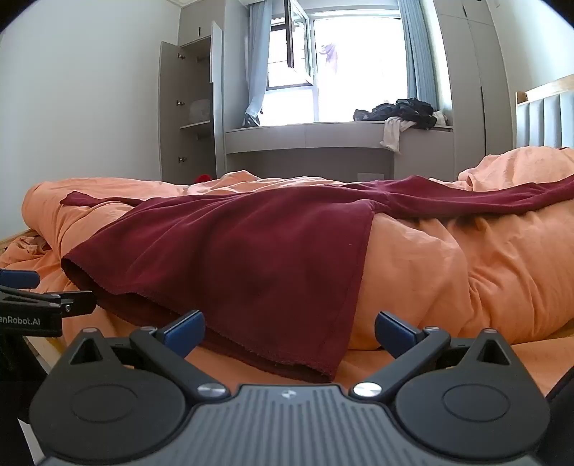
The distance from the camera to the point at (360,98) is two hundred twenty-eight centimetres.
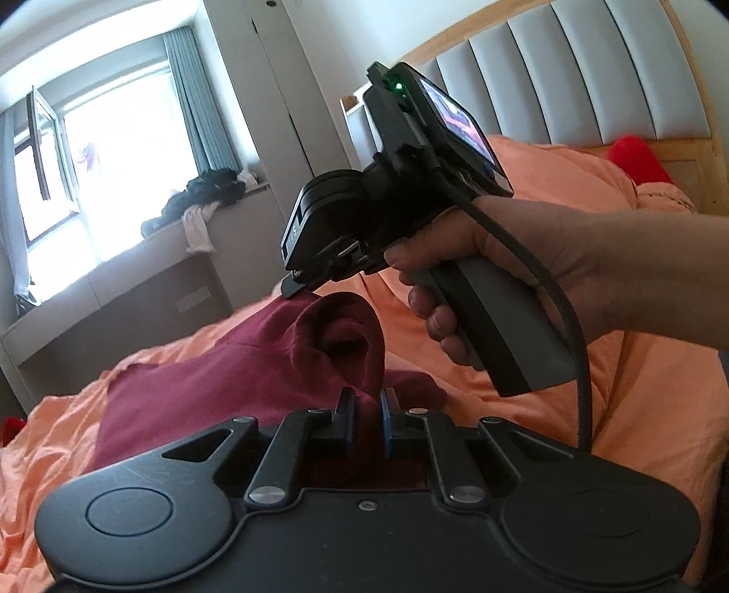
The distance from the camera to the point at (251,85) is one hundred sixty-one centimetres.
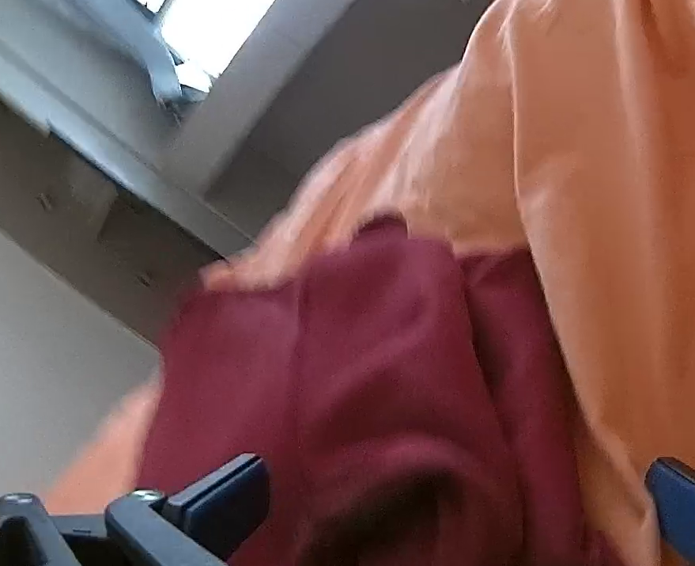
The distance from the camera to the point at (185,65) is two hundred twenty-three centimetres.
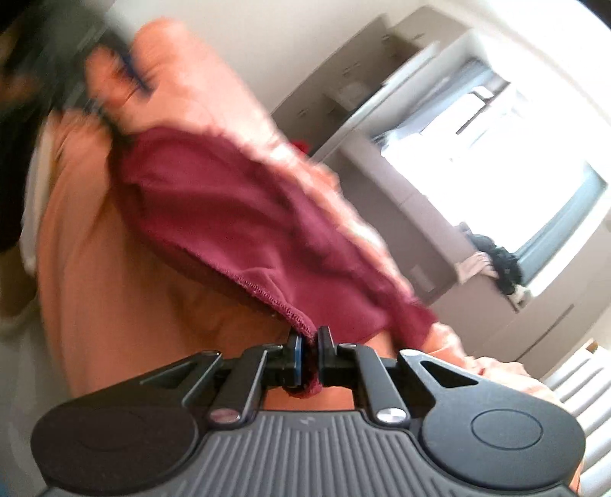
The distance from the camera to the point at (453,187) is two hundred thirty-four centimetres.
